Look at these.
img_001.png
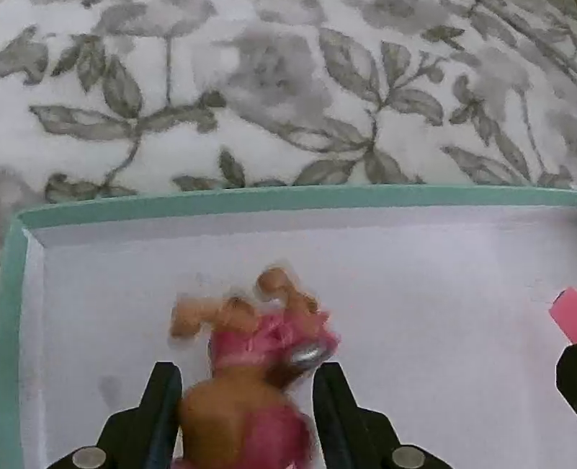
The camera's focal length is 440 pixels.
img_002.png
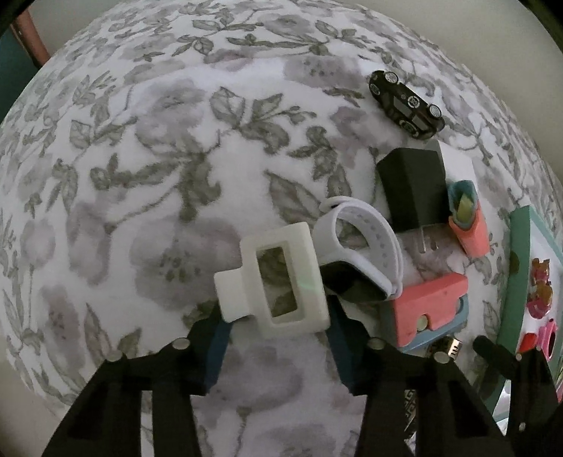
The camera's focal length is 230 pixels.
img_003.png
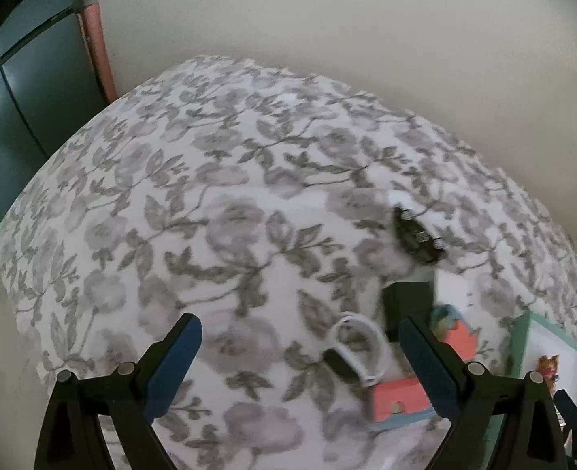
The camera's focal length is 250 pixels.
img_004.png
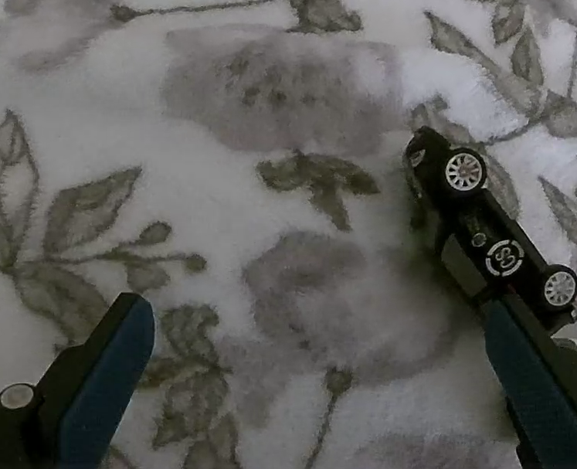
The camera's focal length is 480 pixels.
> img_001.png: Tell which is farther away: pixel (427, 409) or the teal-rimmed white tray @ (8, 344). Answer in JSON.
{"answer": "pixel (427, 409)"}
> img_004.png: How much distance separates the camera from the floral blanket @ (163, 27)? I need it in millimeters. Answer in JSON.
{"answer_mm": 140}
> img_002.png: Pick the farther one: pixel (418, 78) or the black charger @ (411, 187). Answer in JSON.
{"answer": "pixel (418, 78)"}
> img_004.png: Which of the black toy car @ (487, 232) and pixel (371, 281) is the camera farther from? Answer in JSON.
{"answer": "pixel (371, 281)"}
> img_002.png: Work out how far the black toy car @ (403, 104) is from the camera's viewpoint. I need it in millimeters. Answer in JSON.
{"answer_mm": 144}
